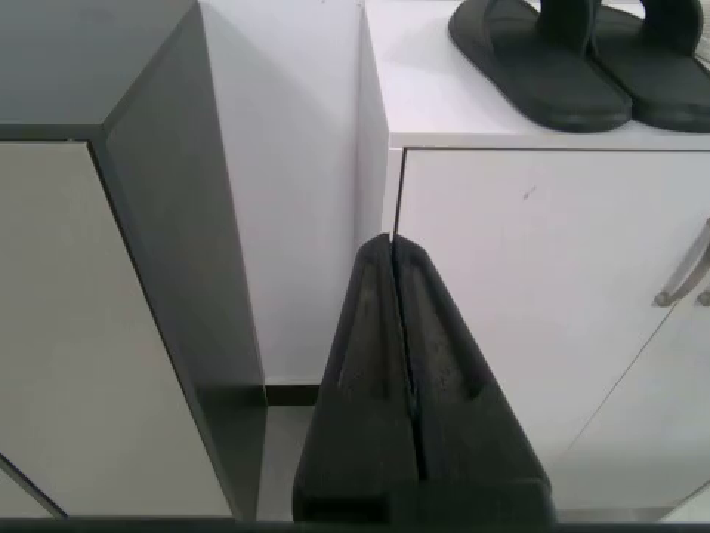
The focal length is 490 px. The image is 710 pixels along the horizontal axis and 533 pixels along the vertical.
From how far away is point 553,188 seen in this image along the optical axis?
313 millimetres

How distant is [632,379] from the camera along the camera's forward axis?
485 millimetres

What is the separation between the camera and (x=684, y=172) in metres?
0.31

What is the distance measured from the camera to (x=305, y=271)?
723mm

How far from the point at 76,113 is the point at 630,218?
0.37 metres

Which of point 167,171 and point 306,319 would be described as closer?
point 167,171

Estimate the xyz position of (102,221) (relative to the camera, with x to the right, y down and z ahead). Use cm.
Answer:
(-17.1, -3.0, 32.6)

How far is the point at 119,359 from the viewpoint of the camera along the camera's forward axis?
423mm

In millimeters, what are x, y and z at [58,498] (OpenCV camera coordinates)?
(-374, 292, 600)

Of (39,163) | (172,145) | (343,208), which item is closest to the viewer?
(39,163)

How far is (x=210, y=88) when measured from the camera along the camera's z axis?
0.52 m

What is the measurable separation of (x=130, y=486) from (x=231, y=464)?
12.2 cm

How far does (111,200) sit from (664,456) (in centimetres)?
70.3

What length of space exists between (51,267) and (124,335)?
0.08m

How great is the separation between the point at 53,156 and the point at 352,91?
0.33 m

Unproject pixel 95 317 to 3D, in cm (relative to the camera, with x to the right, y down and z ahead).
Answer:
(-20.9, 4.1, 38.7)

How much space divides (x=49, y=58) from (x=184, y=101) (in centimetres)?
10.8

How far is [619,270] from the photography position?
369mm

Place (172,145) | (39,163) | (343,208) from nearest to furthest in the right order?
(39,163) < (172,145) < (343,208)

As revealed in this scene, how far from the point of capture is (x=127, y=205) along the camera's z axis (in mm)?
325

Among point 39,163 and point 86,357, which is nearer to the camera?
point 39,163

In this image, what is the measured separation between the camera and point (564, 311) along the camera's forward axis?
0.40 m
